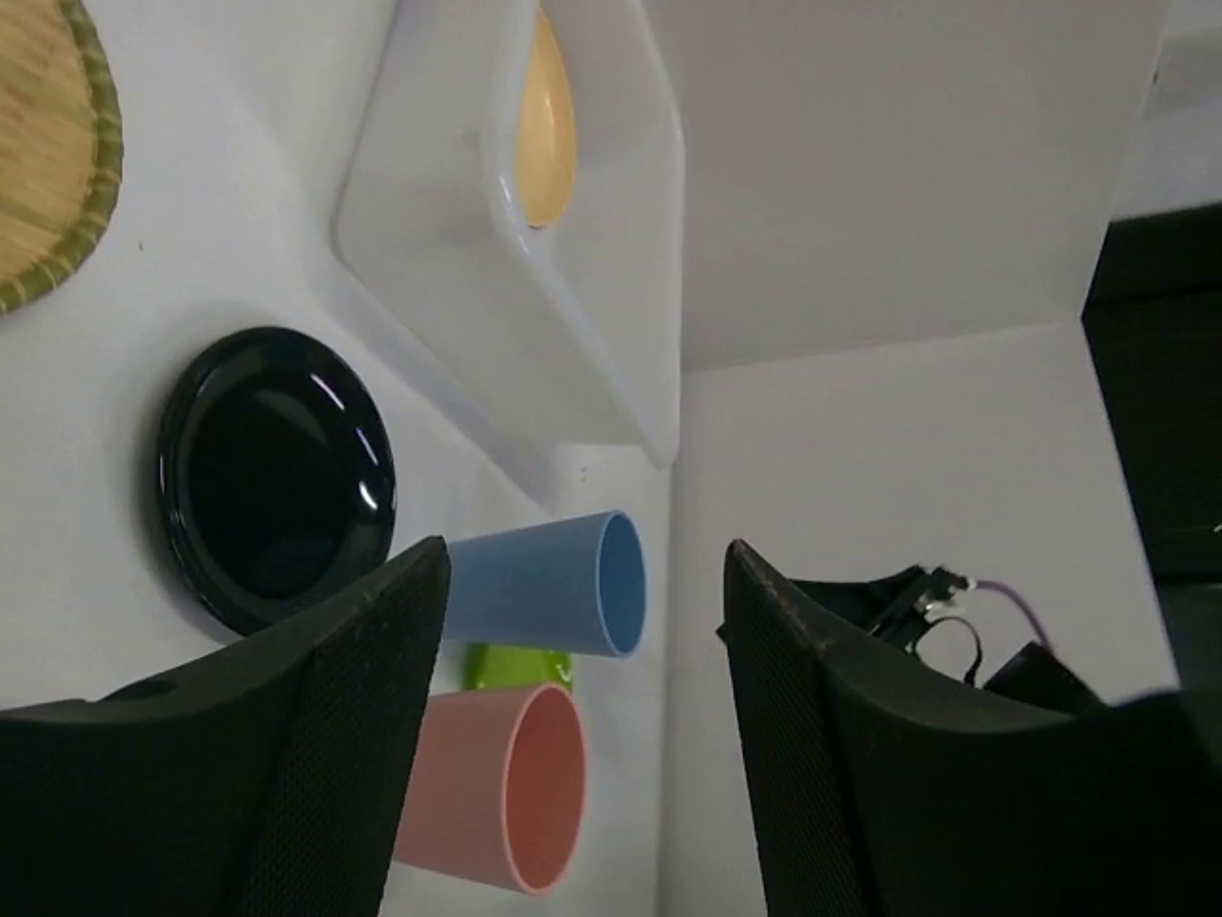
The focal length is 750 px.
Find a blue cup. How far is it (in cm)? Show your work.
Pixel: (558, 583)
Opposite edges: (542, 647), (551, 524)
Size in pixels = √((551 − 542)² + (647 − 524)²) = 123 px
Physical size ≈ 7.2 cm
Depth = focal length × physical size ÷ size in pixels = 750 × 7.2 ÷ 123 = 43.9 cm
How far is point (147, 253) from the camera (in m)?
0.31
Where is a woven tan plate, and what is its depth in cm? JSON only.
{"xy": [62, 134], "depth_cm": 26.5}
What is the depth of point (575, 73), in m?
0.68
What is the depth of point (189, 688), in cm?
7.5
